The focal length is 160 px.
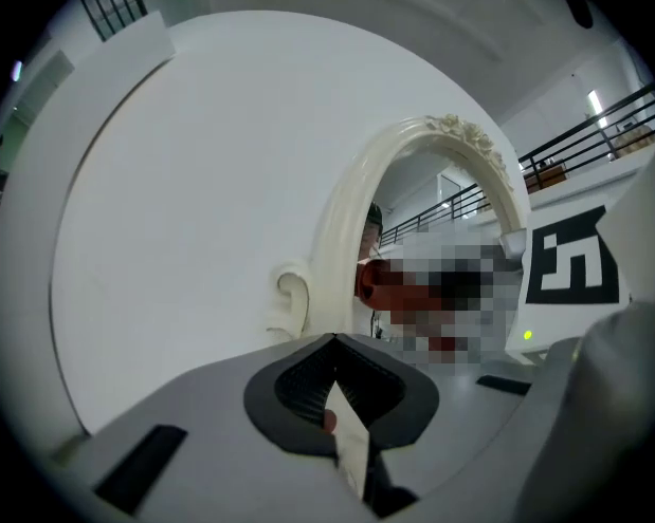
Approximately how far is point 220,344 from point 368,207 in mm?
242

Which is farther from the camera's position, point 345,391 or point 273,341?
point 273,341

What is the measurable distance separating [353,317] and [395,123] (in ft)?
1.015

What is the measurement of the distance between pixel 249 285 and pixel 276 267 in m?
0.038

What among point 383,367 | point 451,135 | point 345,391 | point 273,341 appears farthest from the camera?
point 451,135

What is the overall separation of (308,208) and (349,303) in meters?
0.118

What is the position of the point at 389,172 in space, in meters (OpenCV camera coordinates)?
(0.091, -0.130, 0.205)

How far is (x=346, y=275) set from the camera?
0.169m

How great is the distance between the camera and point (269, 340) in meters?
0.164

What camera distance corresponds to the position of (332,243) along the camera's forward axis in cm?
17.1

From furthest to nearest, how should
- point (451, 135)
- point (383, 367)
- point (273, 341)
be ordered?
point (451, 135) > point (273, 341) > point (383, 367)

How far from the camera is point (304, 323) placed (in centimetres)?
16.5

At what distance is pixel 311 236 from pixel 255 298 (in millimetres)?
94

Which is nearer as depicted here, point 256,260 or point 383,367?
point 383,367

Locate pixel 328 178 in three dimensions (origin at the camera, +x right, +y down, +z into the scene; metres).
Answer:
(0.001, -0.104, 0.183)

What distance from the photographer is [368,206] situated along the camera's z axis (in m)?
0.179

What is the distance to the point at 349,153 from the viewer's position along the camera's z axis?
18.8 cm

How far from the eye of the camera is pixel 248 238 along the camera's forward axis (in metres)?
0.173

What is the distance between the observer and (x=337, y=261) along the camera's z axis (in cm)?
16.9

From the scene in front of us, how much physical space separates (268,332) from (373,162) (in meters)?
0.247

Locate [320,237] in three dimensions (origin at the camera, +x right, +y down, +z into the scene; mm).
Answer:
(-8, -27, 173)

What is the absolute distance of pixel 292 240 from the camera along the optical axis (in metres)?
0.175

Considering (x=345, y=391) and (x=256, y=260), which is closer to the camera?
(x=345, y=391)
